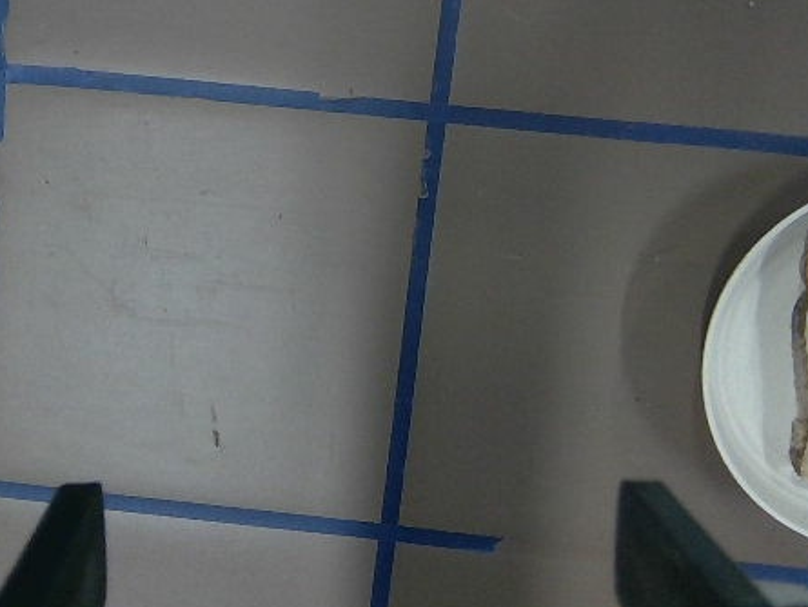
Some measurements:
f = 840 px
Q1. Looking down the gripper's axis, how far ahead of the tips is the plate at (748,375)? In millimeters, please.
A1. 288 mm.

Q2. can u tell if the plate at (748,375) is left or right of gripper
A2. Right.

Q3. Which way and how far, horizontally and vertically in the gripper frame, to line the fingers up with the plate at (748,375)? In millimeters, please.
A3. 233 mm right, 69 mm down.

